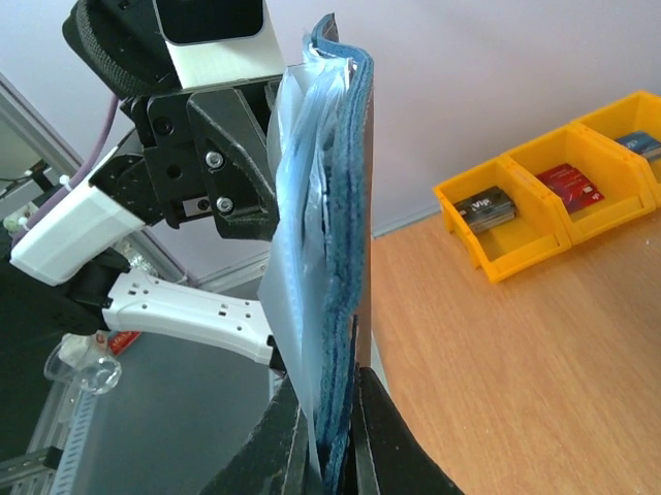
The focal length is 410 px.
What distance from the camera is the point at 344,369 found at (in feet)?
0.230

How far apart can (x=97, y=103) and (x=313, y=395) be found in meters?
0.664

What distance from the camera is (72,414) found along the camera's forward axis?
28.06 inches

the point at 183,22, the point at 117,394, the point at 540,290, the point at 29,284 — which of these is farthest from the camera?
the point at 117,394

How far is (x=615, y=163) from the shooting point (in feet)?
1.850

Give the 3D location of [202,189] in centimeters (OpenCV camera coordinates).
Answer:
(-6.1, -2.7, 19.8)

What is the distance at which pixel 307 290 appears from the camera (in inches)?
2.75

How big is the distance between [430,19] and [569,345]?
1.555ft

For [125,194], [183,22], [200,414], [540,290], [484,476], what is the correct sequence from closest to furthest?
[183,22] < [125,194] < [484,476] < [540,290] < [200,414]

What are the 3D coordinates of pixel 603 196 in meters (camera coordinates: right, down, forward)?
(0.416, -0.073, 0.606)

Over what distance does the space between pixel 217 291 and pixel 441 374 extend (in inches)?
18.11

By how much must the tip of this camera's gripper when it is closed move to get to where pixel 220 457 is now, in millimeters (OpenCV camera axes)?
(-148, 259, 458)

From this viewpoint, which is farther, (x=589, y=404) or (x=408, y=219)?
(x=408, y=219)

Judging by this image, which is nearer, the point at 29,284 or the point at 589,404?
the point at 29,284

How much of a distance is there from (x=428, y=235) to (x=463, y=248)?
67mm

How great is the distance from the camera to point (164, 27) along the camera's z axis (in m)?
0.157

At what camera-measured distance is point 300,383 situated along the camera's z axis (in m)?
0.073

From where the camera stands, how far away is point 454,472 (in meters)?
0.443

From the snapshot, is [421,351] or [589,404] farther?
[421,351]

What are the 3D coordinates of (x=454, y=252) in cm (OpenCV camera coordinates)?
(20.3, 1.2, 64.8)

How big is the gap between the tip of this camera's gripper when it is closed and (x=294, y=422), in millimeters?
31

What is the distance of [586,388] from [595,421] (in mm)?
36

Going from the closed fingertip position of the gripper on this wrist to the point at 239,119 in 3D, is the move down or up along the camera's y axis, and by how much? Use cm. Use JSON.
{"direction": "up", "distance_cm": 8.2}

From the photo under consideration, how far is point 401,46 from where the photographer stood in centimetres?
59.0

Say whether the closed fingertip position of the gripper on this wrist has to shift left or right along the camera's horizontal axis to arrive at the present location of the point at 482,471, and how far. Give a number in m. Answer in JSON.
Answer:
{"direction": "right", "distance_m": 0.167}

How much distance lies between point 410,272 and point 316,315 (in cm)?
60.0

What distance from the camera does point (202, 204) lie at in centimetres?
20.6
